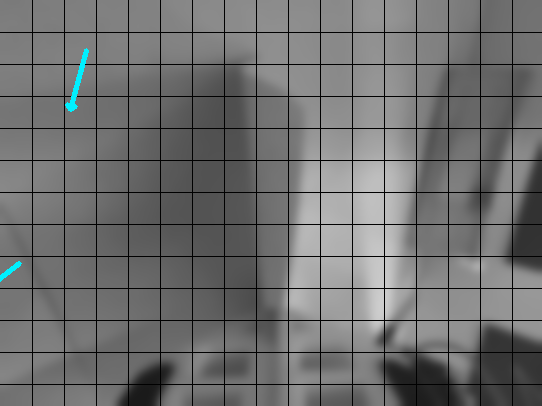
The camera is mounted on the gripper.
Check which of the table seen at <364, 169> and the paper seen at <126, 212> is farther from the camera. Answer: I think the table.
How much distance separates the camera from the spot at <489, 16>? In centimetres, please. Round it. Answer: The camera is 57 cm from the spot at <489, 16>.
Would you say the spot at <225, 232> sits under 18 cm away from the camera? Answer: Yes
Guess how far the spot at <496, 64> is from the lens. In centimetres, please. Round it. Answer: That's 58 cm.
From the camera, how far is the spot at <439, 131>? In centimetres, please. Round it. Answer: 42 cm or so.
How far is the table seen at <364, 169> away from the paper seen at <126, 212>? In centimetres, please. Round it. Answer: ~20 cm
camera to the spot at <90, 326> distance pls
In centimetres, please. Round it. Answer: Depth: 10 cm.
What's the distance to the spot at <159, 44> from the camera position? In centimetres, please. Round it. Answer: It's 10 cm away.
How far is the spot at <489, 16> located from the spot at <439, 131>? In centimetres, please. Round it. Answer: About 32 cm, straight-line.
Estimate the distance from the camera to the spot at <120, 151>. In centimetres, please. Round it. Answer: About 10 cm.
